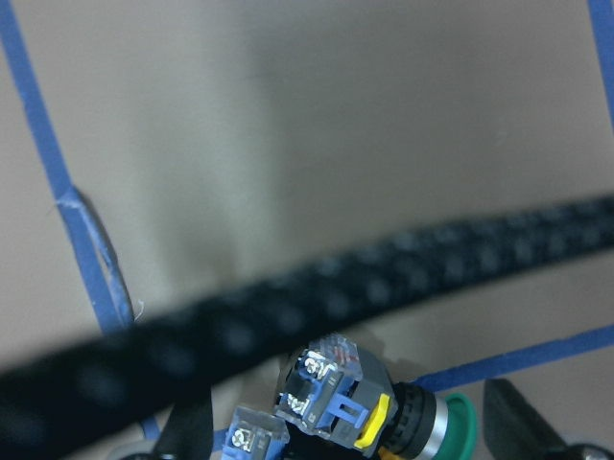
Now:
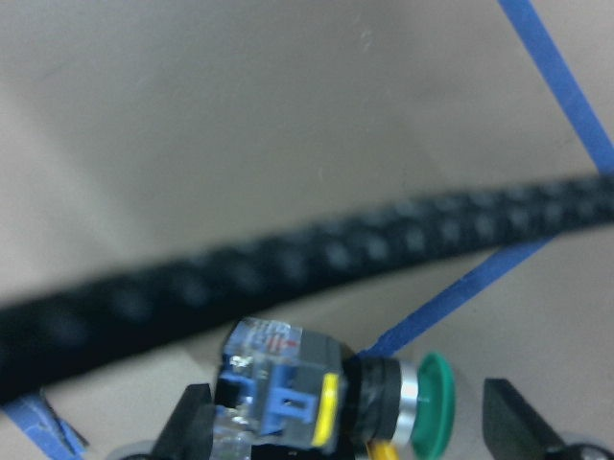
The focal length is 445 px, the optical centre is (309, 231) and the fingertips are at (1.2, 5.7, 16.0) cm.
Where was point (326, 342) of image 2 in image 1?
[380, 364]
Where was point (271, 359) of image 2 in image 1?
[342, 371]
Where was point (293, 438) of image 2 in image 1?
[338, 436]
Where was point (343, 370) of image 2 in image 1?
[394, 394]
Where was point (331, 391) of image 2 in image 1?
[383, 409]
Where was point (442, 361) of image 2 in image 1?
[471, 407]
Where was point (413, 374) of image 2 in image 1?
[445, 410]
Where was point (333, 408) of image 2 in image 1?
[381, 422]
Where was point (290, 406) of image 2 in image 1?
[344, 411]
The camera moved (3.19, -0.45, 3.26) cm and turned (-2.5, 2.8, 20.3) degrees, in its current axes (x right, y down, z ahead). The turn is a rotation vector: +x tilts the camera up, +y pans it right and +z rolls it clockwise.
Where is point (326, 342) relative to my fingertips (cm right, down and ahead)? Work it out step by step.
Same point in image 1: (380, 364)
Lens distortion: small
Without the rotation = (380, 364) rotated by (2.5, -2.8, -20.3) degrees = (395, 314)
Disparity in x = 395 − 326 = 69 px
Pixels from centre = 395 − 309 = 86 px
Depth = (focal length × move right − pixels from centre × move ahead) / disparity = (445 × 3.19 − 86 × 3.26) / 69 = (1419.55 − 280.36) / 69 = 1139.19 / 69 = 16.5 cm
Right of the camera = (x − centre x) × depth / focal length = (326 − 309) × 16.5 / 445 = 0.6 cm
Down from the camera = (y − centre y) × depth / focal length = (342 − 231) × 16.5 / 445 = 4.1 cm
Offset = (right, down, depth) − fingertips = (0.6, 4.1, 16.5) − (1.2, 5.7, 16.0) = (-0.6, -1.6, 0.5) cm
Between the fingers? maybe
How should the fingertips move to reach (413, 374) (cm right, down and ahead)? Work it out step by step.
Same point in image 1: (445, 410)
Lens distortion: small
Without the rotation = (445, 410) rotated by (2.5, -2.8, -20.3) degrees = (469, 333)
Disparity in x = 469 − 413 = 56 px
Pixels from centre = 469 − 309 = 160 px
Depth = (focal length × move right − pixels from centre × move ahead) / disparity = (445 × 3.19 − 160 × 3.26) / 56 = (1419.55 − 521.6) / 56 = 897.95 / 56 = 16.0 cm
Right of the camera = (x − centre x) × depth / focal length = (413 − 309) × 16.0 / 445 = 3.7 cm
Down from the camera = (y − centre y) × depth / focal length = (374 − 231) × 16.0 / 445 = 5.1 cm
Offset = (right, down, depth) − fingertips = (3.7, 5.1, 16.0) − (1.2, 5.7, 16.0) = (2.5, -0.6, 0.0) cm
Between the fingers? maybe
